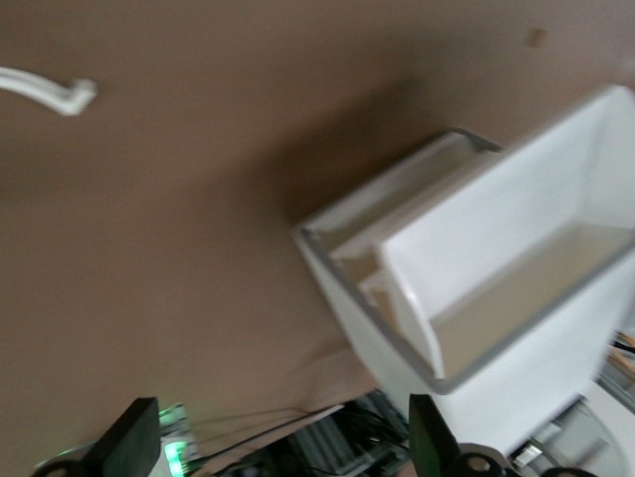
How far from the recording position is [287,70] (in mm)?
433

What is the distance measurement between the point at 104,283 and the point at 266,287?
213mm

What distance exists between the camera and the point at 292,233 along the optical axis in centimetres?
56.2

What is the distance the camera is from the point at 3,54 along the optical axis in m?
0.312

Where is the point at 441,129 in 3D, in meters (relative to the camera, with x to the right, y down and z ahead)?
(0.174, -0.153, 0.596)

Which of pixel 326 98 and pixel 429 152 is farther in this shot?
pixel 429 152

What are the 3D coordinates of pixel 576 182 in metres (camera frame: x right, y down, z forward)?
(0.262, -0.056, 0.429)

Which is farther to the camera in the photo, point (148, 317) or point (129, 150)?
point (148, 317)

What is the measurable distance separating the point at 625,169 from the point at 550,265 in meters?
0.114

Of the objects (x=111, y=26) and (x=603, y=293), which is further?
(x=603, y=293)

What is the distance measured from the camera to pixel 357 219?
558 mm

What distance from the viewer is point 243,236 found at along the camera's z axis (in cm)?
52.4

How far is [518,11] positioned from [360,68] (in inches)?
9.67

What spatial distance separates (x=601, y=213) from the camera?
1.467ft

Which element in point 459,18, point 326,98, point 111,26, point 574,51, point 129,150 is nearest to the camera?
point 111,26

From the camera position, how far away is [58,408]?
1.716 ft

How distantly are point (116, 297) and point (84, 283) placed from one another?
4.1 centimetres

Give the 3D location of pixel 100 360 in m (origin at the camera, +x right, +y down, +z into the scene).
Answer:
(-0.268, 0.151, 0.515)

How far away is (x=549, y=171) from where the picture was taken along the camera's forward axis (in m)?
0.389

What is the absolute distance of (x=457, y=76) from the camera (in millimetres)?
556

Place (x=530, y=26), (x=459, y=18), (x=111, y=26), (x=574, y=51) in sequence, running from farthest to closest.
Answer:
(x=574, y=51) > (x=530, y=26) > (x=459, y=18) > (x=111, y=26)

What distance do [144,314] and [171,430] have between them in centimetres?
26.0

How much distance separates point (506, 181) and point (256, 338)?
43.2 centimetres
